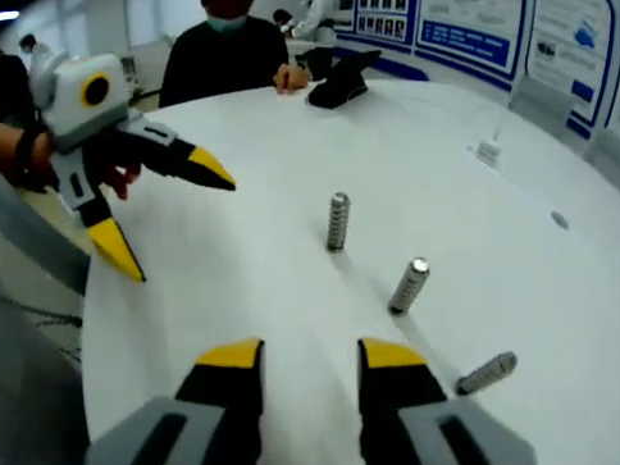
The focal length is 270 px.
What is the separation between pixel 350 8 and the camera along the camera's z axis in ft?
9.075

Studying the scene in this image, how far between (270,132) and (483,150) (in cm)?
36.2

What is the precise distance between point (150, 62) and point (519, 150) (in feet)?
15.508

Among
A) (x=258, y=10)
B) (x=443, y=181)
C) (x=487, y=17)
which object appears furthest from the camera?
(x=258, y=10)

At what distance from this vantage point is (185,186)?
31.3 cm

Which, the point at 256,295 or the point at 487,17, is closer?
the point at 256,295

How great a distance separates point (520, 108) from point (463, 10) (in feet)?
3.573

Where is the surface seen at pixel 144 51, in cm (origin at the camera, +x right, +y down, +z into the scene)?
(-264.7, -278.7, 293.1)

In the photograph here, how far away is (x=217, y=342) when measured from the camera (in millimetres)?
176

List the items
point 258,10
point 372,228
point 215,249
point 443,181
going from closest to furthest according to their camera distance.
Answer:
point 215,249
point 372,228
point 443,181
point 258,10

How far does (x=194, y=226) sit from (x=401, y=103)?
1.871 ft

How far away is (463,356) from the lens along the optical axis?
0.165 metres

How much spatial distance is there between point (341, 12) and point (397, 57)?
1.452 meters

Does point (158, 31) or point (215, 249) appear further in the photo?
point (158, 31)

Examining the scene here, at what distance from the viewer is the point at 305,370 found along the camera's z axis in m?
0.165

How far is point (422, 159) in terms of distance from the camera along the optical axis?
0.374 m

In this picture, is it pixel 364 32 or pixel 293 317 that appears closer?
pixel 293 317

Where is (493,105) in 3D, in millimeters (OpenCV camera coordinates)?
(661, -441, 720)

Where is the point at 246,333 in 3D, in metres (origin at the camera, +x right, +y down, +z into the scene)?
(-0.046, 0.074, 0.183)

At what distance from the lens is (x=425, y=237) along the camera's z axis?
0.842 ft

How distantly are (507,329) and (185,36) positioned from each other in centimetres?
98.8

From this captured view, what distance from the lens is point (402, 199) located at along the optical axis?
30.1 centimetres

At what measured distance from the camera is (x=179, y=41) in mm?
610
